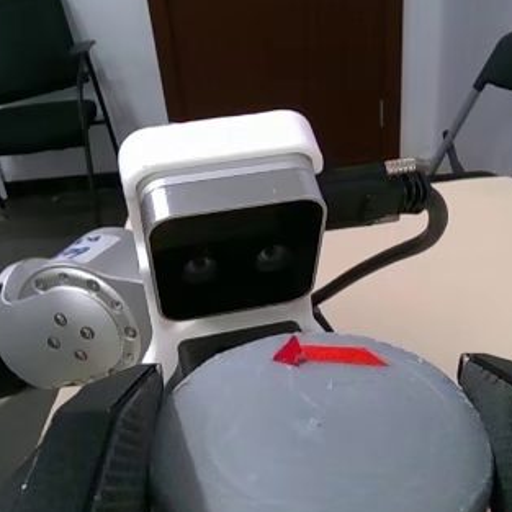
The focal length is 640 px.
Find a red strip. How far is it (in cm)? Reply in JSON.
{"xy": [293, 354], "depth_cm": 9.8}
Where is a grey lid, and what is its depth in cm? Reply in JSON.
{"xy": [323, 489], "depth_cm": 7.7}
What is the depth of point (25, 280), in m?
0.26
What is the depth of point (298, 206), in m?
0.14
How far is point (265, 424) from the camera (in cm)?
8.7
